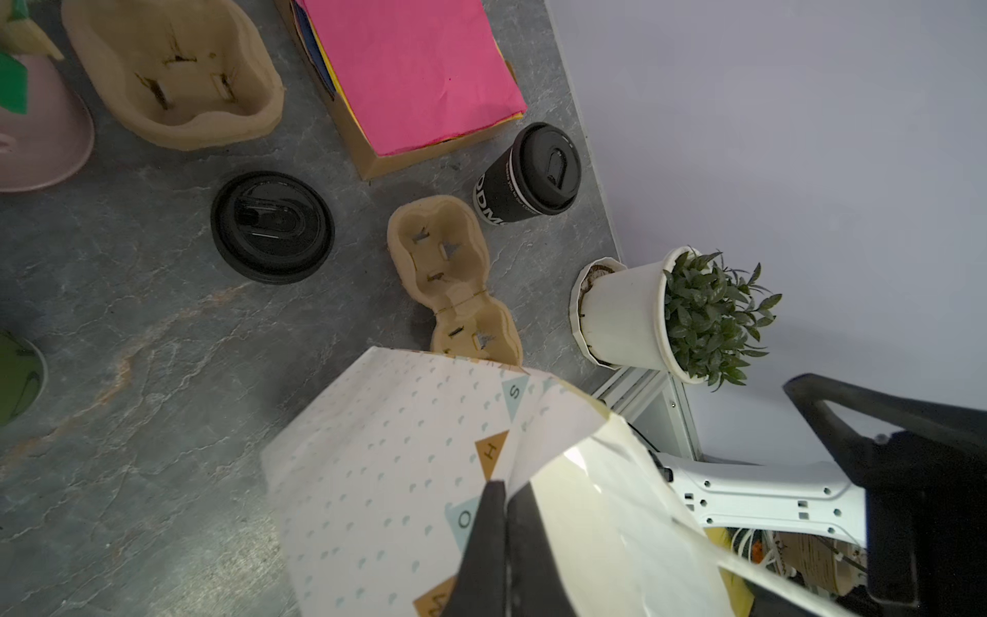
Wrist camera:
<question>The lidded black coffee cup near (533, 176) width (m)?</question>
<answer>around 0.086 meters</answer>
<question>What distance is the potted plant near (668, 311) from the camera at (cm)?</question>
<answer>around 41.2 centimeters</answer>
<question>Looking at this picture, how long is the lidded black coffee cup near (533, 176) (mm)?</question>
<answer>around 121 millimeters</answer>
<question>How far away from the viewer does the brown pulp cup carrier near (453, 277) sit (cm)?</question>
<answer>around 37.2 centimeters</answer>
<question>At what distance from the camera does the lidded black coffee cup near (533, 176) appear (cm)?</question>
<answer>around 33.7 centimeters</answer>
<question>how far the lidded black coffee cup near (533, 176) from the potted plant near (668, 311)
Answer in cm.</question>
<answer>around 22.1 centimeters</answer>
